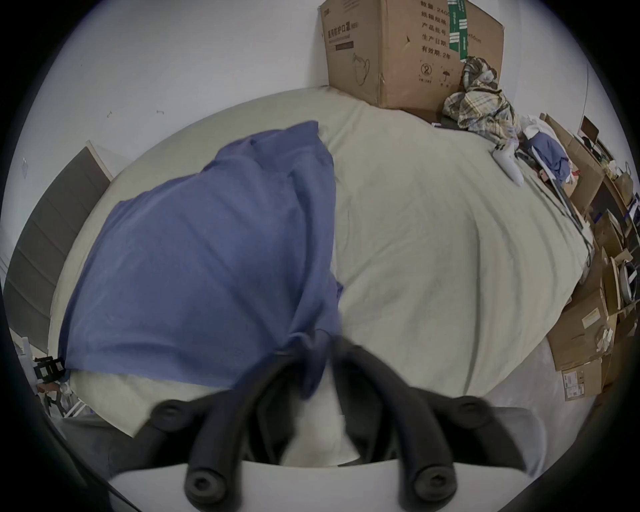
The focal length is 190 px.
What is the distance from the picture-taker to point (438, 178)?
8.62 inches

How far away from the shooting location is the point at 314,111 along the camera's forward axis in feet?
1.36

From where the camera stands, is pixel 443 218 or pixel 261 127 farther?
pixel 261 127

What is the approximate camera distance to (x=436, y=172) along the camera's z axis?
0.743 ft

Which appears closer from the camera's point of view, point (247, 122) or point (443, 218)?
point (443, 218)

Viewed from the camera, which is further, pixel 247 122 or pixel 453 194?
pixel 247 122

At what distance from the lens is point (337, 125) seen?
1.091 ft

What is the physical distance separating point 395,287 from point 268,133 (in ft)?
1.09

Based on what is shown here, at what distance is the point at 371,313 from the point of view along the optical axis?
143 mm

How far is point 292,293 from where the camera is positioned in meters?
0.16

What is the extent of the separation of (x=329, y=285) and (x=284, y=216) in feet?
0.29

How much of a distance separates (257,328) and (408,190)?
22.3 cm

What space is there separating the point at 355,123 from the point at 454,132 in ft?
0.83

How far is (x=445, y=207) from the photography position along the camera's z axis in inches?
7.50

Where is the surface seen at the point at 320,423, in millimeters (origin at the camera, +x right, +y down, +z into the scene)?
(0, 128, 108)

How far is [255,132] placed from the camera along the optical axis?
14.38 inches

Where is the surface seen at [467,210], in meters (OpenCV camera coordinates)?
(0.184, -0.057, 0.185)

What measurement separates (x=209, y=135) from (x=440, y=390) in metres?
0.72

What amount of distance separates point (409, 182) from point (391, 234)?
0.309 feet

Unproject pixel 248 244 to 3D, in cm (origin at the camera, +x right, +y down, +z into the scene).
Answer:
(-7.3, -1.2, 18.4)

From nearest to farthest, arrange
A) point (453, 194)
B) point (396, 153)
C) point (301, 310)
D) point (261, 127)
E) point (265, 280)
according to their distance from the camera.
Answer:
1. point (301, 310)
2. point (265, 280)
3. point (453, 194)
4. point (396, 153)
5. point (261, 127)

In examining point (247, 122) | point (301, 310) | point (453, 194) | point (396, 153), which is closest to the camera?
point (301, 310)

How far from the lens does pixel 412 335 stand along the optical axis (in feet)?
0.42
